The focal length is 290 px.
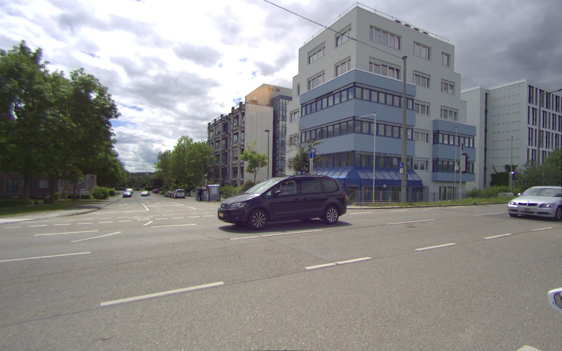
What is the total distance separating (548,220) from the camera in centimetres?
1102

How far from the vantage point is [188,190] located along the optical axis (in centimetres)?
6854

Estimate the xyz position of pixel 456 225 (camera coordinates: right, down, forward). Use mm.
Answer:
(6032, 1593, 10054)

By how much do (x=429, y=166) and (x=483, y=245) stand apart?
3639 centimetres

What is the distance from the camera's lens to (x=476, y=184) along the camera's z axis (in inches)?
2114

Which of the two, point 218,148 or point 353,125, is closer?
point 353,125

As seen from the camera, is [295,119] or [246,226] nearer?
[246,226]

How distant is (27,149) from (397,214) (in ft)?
74.6

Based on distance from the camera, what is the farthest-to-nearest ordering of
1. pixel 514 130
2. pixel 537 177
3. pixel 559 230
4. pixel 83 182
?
pixel 83 182 → pixel 514 130 → pixel 537 177 → pixel 559 230

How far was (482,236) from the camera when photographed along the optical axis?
7.85m

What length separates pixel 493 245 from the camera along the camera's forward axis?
6796 millimetres

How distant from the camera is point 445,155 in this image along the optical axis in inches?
1575

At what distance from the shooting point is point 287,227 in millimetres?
9122

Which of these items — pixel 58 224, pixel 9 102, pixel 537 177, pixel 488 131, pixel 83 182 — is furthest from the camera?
pixel 83 182

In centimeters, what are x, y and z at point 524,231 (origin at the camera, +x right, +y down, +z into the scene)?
(714, 155, 853)

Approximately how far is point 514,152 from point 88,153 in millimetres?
63100

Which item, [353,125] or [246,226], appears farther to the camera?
[353,125]

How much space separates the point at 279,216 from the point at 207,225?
240 centimetres

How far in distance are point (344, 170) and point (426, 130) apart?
15.7 metres

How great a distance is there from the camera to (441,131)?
39.9 metres

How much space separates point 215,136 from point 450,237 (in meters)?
72.3

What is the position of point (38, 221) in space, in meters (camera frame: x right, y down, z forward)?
(-9.34, 1.62, 10.98)

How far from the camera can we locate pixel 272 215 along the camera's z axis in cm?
932
